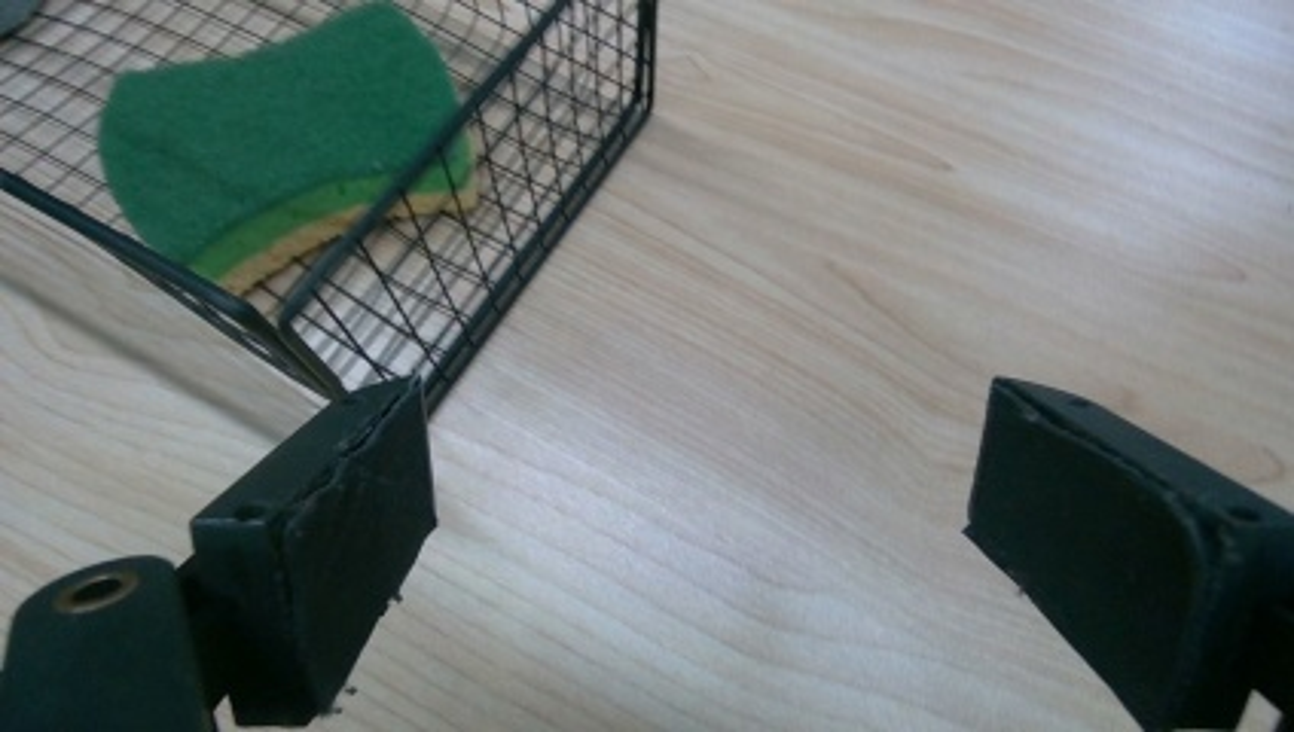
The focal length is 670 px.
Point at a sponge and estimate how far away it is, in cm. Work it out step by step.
Location: (276, 138)
Edge pixels: (256, 50), (314, 249)
Apparent size = √((314 - 256)² + (249 - 50)²) = 207 px
Actual size ≈ 6.5 cm
Distance from the camera = focal length × actual size / apparent size = 670 × 6.5 / 207 = 21.0 cm
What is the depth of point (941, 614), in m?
0.169
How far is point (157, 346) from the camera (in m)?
0.196
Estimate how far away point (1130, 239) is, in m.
0.217
